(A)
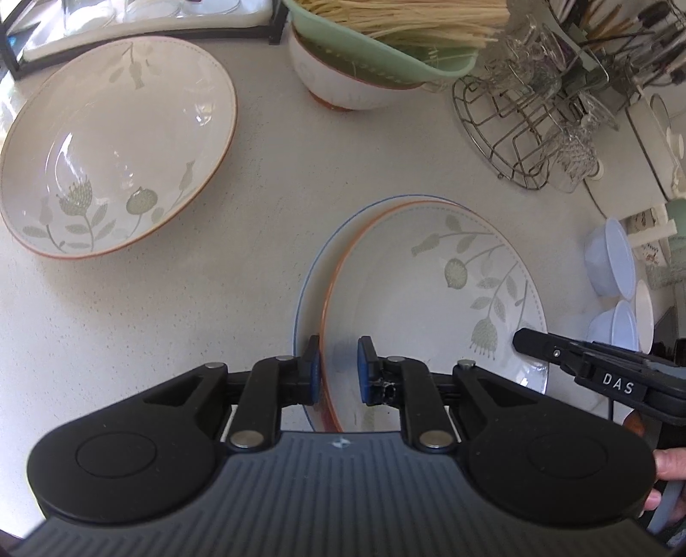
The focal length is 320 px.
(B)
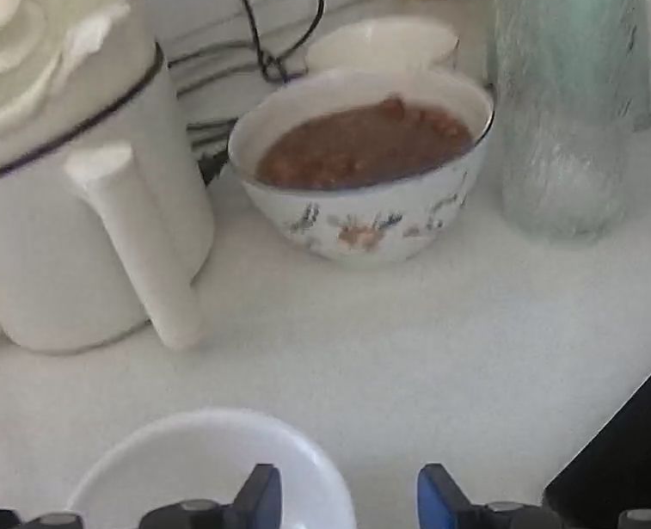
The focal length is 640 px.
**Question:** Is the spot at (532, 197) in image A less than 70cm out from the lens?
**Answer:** yep

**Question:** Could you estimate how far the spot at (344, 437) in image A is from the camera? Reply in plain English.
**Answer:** The spot at (344, 437) in image A lies at roughly 6.1cm from the camera.

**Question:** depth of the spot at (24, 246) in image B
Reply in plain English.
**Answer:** Measured from the camera, the spot at (24, 246) in image B is 30.6cm away.

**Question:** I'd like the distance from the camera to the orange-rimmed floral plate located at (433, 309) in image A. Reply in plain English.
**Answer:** The camera is separated from the orange-rimmed floral plate located at (433, 309) in image A by 21.0cm.

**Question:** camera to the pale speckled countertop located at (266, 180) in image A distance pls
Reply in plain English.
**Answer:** The camera depth at the pale speckled countertop located at (266, 180) in image A is 21.4cm.

